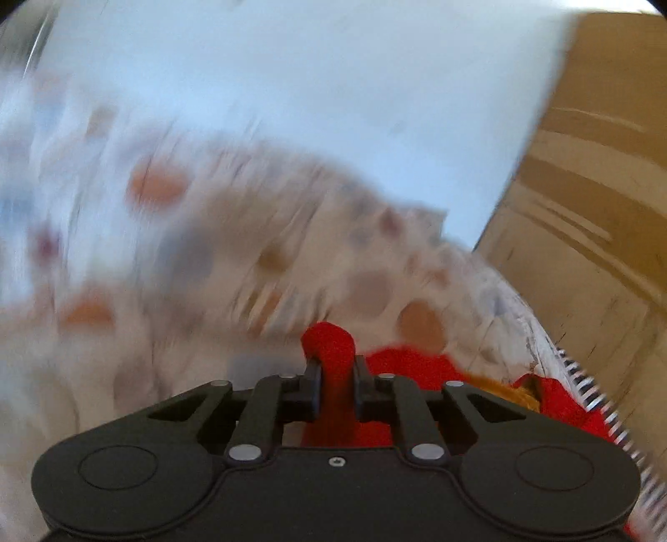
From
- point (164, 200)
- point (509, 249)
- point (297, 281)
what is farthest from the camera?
point (509, 249)

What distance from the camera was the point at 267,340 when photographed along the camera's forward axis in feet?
0.762

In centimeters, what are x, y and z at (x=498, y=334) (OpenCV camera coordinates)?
(24.1, 7.1, 41.9)

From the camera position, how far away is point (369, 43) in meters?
0.909

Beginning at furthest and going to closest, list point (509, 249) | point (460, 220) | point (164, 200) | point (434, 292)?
point (460, 220) > point (509, 249) > point (434, 292) > point (164, 200)

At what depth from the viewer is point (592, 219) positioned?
2.677ft

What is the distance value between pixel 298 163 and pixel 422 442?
1.646 feet

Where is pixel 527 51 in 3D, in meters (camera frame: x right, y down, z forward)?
(0.903, -1.121, 0.948)

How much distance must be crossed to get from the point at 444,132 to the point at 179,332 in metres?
1.277

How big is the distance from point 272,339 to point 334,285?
0.089 meters

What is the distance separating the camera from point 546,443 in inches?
2.09

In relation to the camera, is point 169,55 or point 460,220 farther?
point 460,220

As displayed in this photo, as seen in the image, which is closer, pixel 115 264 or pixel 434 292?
pixel 115 264

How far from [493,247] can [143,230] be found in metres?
1.392

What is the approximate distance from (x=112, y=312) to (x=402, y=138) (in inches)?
47.26

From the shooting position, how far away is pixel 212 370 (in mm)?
191

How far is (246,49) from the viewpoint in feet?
2.795

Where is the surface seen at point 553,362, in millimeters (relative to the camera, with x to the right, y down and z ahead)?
(378, 131, 438)

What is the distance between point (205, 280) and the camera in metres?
0.241

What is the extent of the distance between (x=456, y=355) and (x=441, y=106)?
1153 millimetres

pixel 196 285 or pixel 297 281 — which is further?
pixel 297 281

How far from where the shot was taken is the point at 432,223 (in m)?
1.031

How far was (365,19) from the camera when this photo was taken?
0.854 meters
